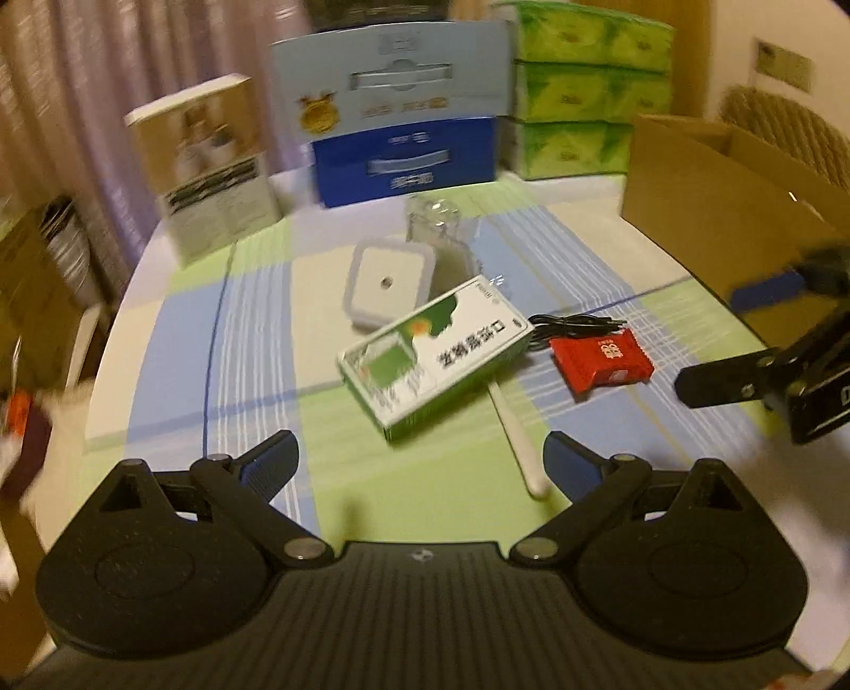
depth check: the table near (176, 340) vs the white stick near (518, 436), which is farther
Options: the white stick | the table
the table
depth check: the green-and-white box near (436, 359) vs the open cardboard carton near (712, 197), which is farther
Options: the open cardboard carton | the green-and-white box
the open cardboard carton
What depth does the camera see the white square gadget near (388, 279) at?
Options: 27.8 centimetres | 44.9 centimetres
27.8 centimetres
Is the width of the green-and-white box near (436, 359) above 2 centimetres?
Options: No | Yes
Yes
